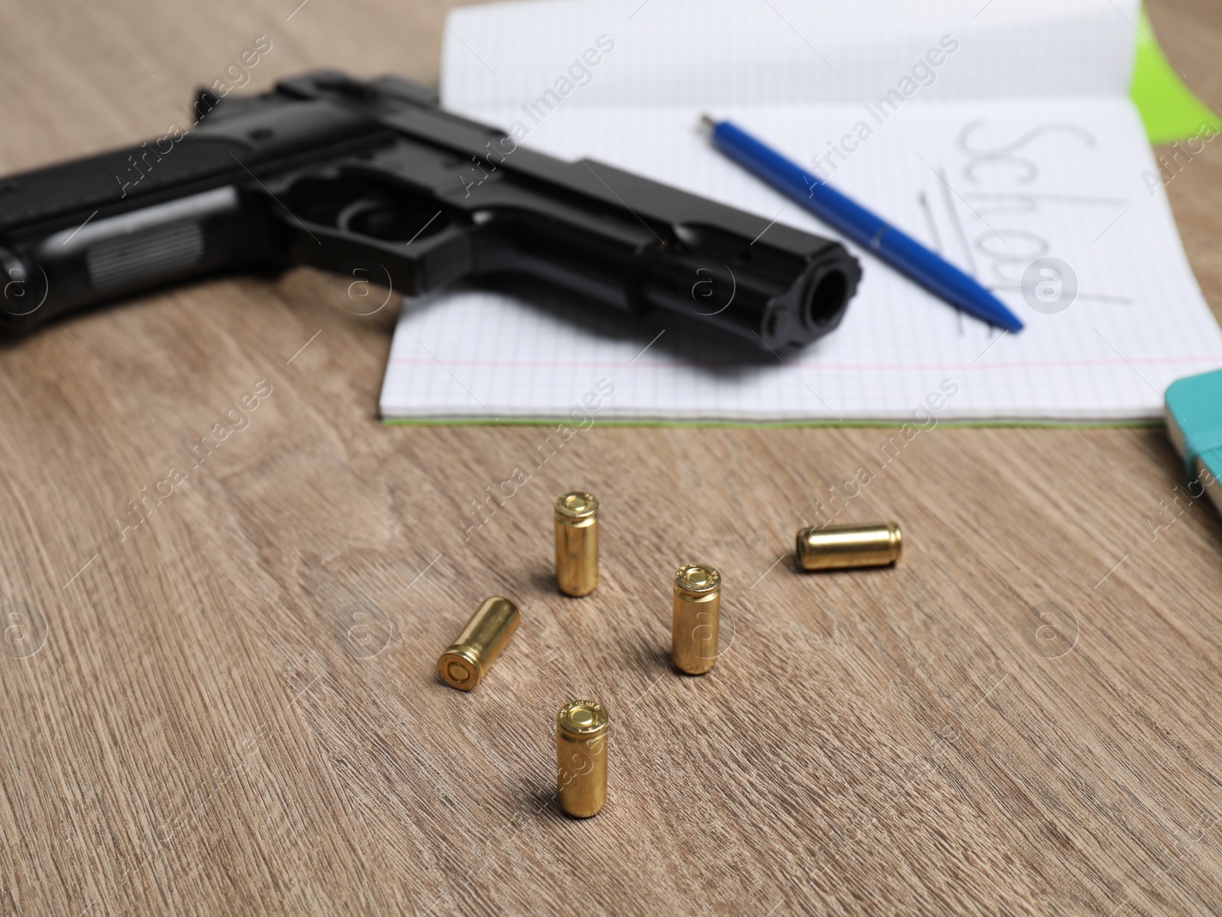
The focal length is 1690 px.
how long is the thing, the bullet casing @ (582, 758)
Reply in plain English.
At full length, the bullet casing @ (582, 758) measures close to 22 millimeters.

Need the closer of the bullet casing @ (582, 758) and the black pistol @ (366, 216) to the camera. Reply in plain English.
Comparing the bullet casing @ (582, 758) with the black pistol @ (366, 216), the nearer to the camera is the bullet casing.

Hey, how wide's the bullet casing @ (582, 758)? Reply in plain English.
The estimated width of the bullet casing @ (582, 758) is 9 millimeters.

